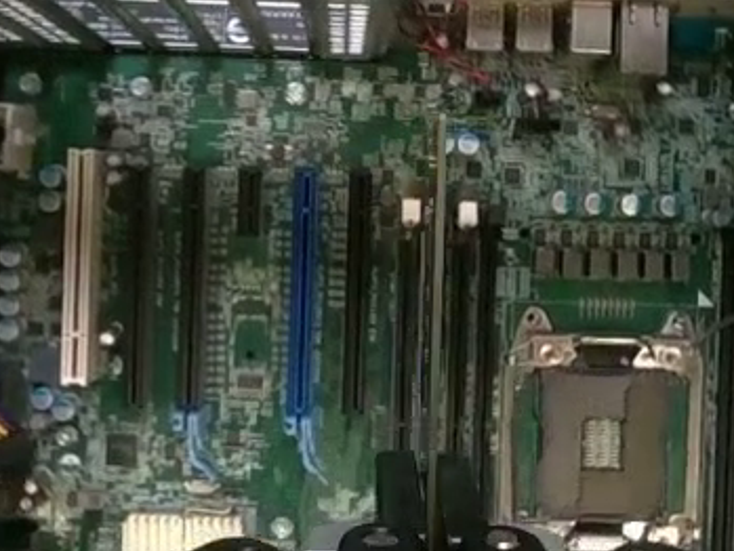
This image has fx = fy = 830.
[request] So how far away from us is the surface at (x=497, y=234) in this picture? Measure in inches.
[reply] 12.2 inches
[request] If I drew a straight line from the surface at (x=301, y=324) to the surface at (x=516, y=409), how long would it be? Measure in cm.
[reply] 8.8 centimeters
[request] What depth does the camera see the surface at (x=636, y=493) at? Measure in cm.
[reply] 32.2 centimeters
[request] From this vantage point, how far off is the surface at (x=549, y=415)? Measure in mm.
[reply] 320 millimeters
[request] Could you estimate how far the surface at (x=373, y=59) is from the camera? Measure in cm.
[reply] 31.0 centimeters
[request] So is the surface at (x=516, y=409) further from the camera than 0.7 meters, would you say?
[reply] no
